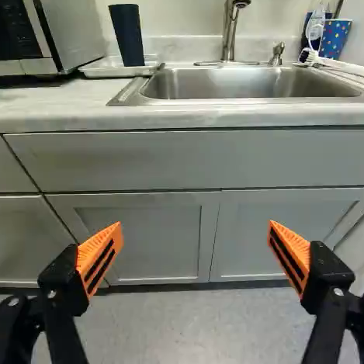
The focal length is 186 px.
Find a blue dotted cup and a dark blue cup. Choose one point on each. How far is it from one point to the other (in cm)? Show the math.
Blue dotted cup: at (333, 37), depth ≈ 64.7 cm
Dark blue cup: at (127, 34), depth ≈ 56.4 cm
Offset across the image ≈ 70.7 cm
Depth offset = 64.7 - 56.4 = 8.3 cm
Straight-line distance = √(offset across the image² + depth offset²) = √(70.7² + 8.3²) = 71.2 cm
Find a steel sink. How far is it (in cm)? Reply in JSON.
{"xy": [248, 84], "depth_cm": 74.5}
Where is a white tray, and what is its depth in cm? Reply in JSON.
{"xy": [103, 70], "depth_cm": 54.4}
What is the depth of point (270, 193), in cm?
50.6
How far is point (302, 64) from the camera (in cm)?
68.6
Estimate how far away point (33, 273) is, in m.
0.76
